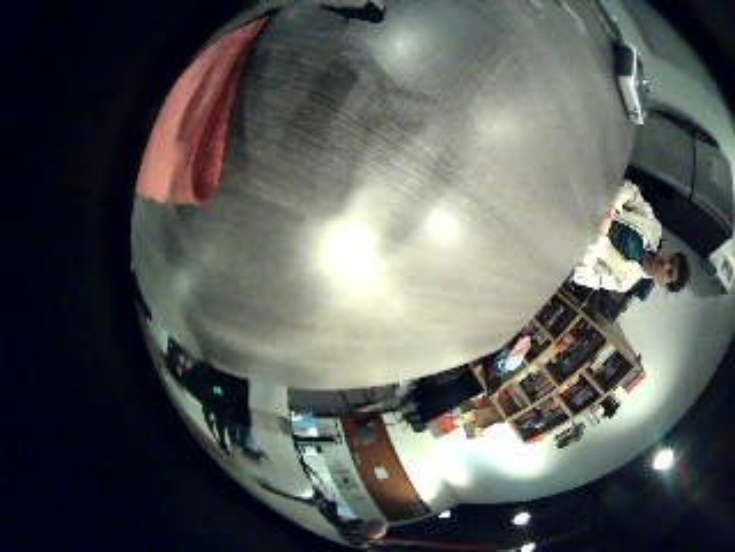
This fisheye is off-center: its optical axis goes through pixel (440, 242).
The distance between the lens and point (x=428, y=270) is 15.5 cm.
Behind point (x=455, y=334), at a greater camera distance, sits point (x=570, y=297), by 118.8 cm.
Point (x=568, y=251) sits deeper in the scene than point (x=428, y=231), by 15.8 cm.
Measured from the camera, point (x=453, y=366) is 33.8 cm away.
